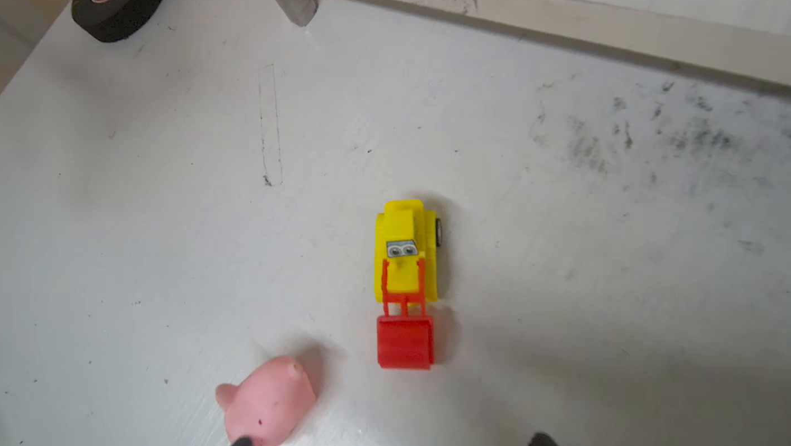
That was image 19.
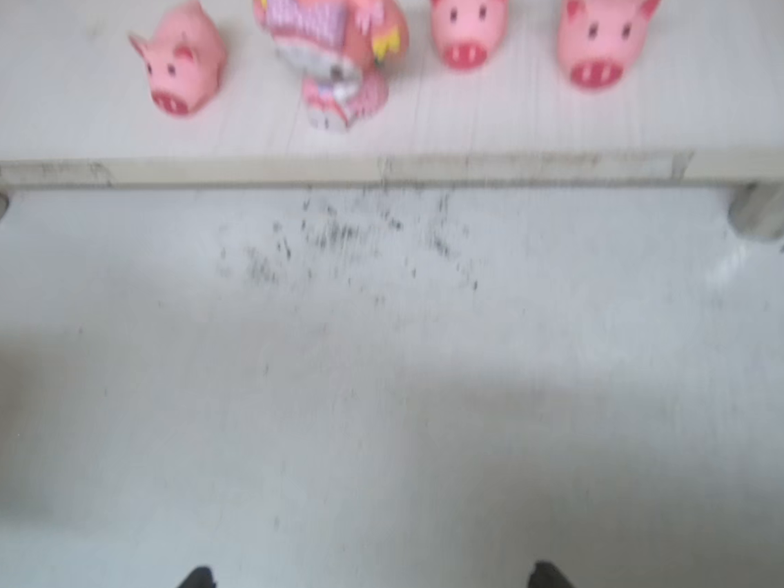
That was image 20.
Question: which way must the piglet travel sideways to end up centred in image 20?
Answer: right

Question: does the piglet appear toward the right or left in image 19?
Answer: left

